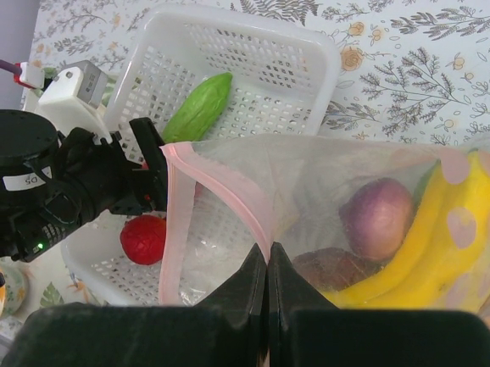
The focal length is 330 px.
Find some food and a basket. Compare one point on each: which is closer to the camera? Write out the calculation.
Food: at (204, 105), depth: about 42.6 cm
Basket: at (283, 63), depth: about 37.1 cm
Comparison: 37.1 < 42.6
Closer: basket
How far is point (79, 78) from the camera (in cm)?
29.2
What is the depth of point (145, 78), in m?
0.42
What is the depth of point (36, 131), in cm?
23.6
